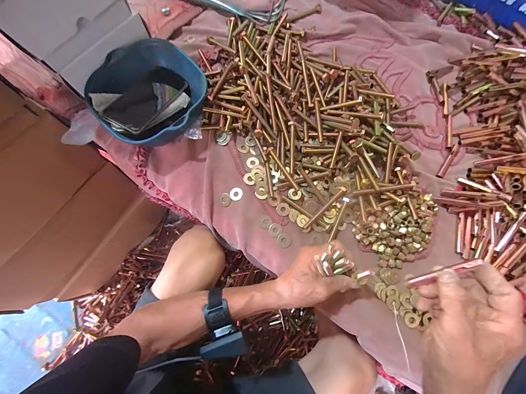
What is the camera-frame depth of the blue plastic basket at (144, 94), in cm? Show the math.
Opposite edges: (106, 55), (187, 129)
Real size across the view ~ 21.1 cm
Apparent size = sqrt((187 - 106)**2 + (129 - 55)**2) = 110 px
Focal length ~ 230 px
Depth = focal length * real size / apparent size = 230 * 21.1 / 110 = 44.1 cm
